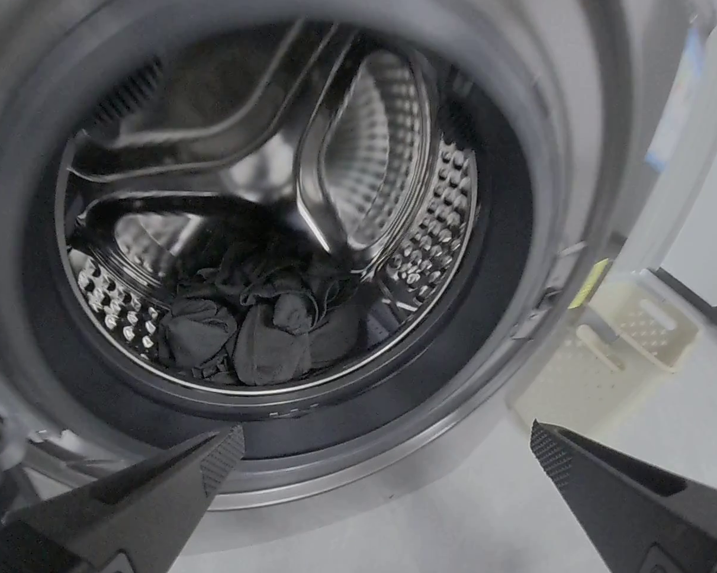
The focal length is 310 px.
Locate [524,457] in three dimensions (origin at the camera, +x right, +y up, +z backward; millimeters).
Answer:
(362, -385, -578)

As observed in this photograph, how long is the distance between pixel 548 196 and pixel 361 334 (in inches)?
9.97

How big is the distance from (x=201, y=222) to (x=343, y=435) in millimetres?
313

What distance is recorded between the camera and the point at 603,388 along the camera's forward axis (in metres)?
0.451

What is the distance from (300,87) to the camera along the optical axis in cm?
30.2

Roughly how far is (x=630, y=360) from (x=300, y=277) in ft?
1.772

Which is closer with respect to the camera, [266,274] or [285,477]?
[285,477]

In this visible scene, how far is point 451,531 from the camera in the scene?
1.471 ft

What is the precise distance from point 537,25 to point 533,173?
72mm

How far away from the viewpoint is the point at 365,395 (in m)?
0.293

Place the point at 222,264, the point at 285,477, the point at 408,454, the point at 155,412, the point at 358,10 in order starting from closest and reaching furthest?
the point at 358,10, the point at 155,412, the point at 285,477, the point at 408,454, the point at 222,264

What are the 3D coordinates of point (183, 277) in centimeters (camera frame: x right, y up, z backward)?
(-23.9, 1.1, -39.1)

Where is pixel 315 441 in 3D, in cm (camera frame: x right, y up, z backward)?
(-4.0, -13.9, -25.9)

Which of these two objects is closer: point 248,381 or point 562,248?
point 562,248

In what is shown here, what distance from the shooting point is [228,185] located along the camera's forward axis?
0.354 metres

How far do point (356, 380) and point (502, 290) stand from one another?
6.54 inches

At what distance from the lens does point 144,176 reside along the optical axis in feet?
1.037

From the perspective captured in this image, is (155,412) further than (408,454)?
No

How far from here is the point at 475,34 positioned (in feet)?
0.275

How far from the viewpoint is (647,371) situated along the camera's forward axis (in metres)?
0.373

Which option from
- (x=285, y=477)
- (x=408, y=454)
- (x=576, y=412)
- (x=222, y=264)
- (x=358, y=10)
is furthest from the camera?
(x=576, y=412)

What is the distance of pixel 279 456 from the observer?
0.241m

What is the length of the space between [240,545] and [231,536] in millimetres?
62
